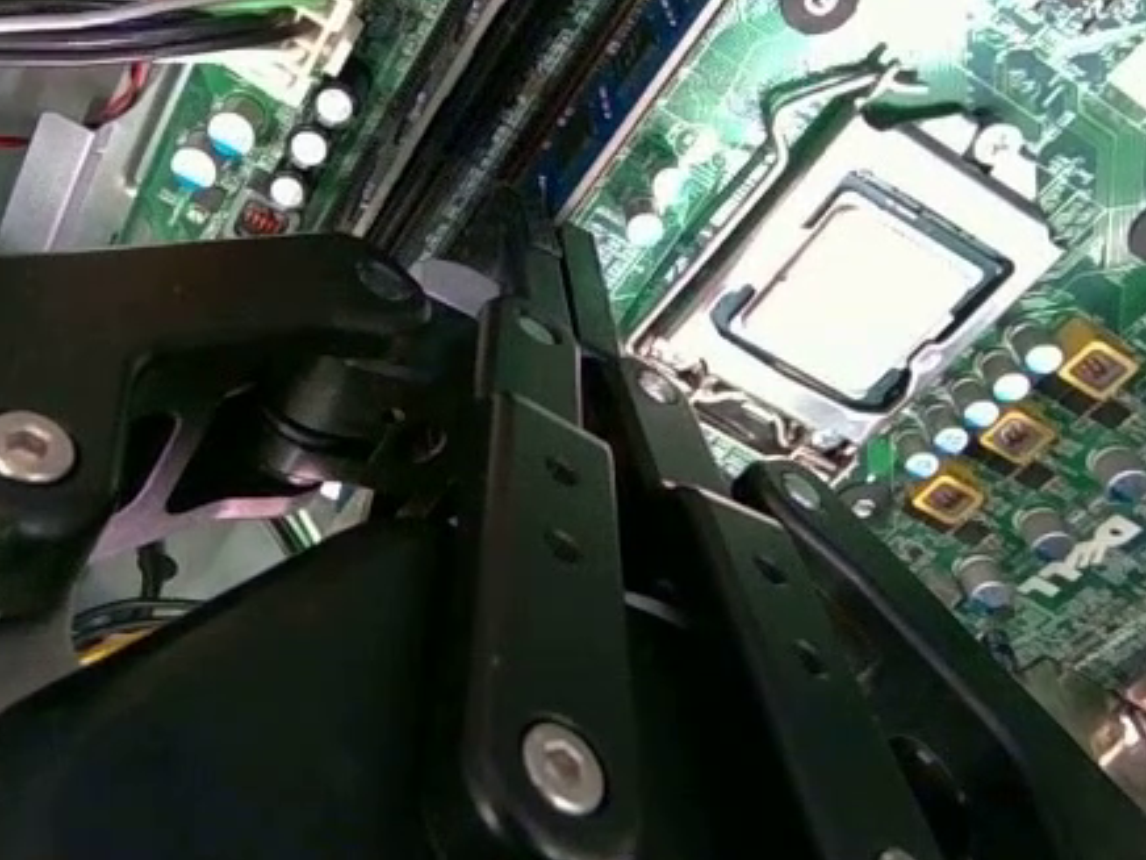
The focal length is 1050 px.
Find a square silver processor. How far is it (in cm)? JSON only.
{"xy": [894, 245], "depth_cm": 17.4}
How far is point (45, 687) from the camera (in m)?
0.066
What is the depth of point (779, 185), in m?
0.172
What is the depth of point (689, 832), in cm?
7.4
